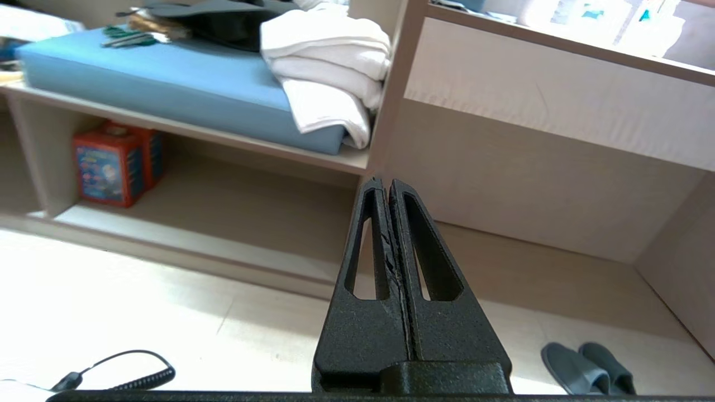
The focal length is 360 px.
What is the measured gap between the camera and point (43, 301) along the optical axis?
829mm

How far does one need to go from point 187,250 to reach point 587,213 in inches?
55.30

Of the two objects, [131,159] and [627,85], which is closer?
[627,85]

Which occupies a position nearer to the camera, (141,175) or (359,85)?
(359,85)

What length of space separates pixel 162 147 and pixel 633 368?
158.7 cm

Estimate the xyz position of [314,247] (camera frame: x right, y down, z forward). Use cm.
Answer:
(-13.8, 13.7, 107.2)

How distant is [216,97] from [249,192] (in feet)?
1.651

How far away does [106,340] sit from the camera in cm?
78.4

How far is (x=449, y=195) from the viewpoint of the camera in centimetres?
139.8

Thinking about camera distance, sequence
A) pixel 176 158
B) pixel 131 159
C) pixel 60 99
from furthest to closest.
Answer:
1. pixel 176 158
2. pixel 131 159
3. pixel 60 99

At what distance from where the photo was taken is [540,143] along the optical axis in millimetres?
1267

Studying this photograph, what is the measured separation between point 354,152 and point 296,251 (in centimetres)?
37.0

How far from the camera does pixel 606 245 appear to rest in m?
1.454

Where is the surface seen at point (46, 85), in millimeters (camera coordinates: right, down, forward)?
(-680, -250, 772)

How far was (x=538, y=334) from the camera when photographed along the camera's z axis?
1.074 metres

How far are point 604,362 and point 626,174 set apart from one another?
697mm

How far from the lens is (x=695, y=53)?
1.080 metres

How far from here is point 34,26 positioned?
3.294 ft

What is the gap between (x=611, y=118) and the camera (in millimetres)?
696

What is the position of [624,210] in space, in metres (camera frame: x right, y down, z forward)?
(1.006, 0.036, 1.370)

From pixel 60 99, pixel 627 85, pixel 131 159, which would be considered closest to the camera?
pixel 627 85

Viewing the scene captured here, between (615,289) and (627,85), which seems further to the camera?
(615,289)

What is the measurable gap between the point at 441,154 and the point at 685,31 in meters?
0.781
